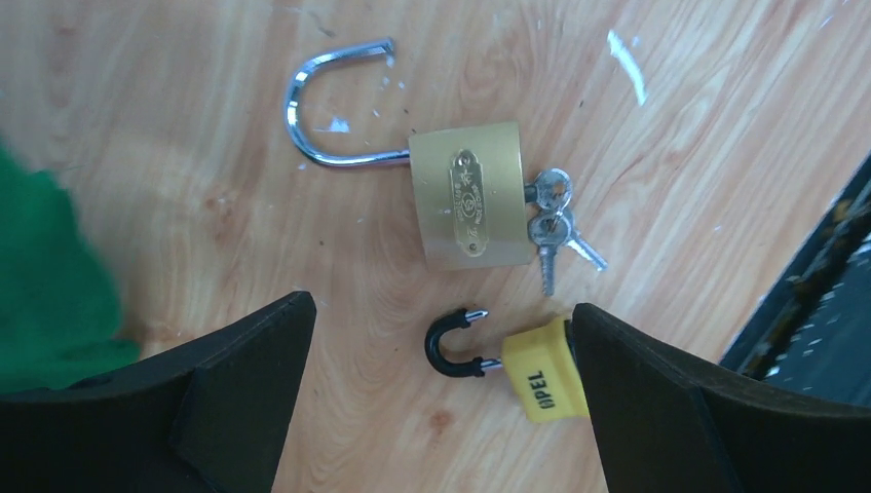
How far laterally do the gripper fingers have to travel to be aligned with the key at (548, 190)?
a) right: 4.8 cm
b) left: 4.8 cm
a
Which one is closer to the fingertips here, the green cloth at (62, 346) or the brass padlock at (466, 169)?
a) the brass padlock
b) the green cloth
a
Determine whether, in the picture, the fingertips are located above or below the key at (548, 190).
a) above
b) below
b
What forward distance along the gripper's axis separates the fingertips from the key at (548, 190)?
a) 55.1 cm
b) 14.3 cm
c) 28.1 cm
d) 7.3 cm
d
